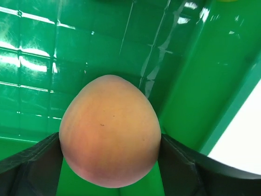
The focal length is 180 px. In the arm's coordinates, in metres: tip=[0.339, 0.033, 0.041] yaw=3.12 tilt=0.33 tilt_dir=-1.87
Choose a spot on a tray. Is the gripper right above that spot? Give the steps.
Tray: pixel (4, 70)
Where the gripper would land: (107, 134)
Gap right in the picture ≈ -0.080 m
Gap up in the picture ≈ 0.045 m
Picture right, in the arm's axes = (cos(yaw), sin(yaw)) = (cos(3.12), sin(3.12)) = (-1.000, 0.022)
Picture up, in the arm's axes = (-sin(yaw), cos(yaw)) = (-0.022, -1.000)
Move = gap right * picture right + gap up * picture up = -0.080 * (-1.000, 0.022) + 0.045 * (-0.022, -1.000) = (0.079, -0.047) m
New position = tip + move = (0.339, 0.033) + (0.079, -0.047) = (0.418, -0.014) m
Distance to move = sqrt(0.079^2 + (-0.047)^2) = 0.092 m
Lined up (within 0.02 m)? 0.092 >= 0.02, so no
